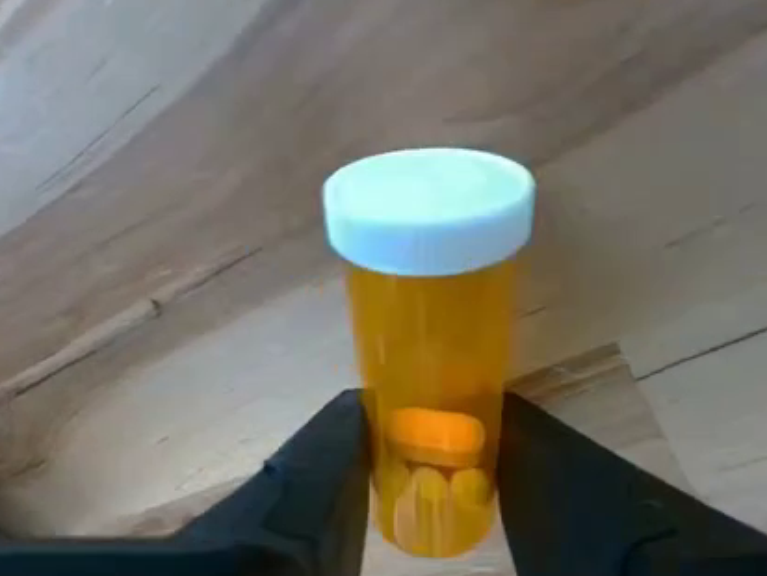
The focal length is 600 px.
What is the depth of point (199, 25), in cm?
8.1
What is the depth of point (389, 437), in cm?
9.1
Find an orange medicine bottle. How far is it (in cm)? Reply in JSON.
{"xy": [426, 207], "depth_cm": 7.1}
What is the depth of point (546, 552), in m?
0.080
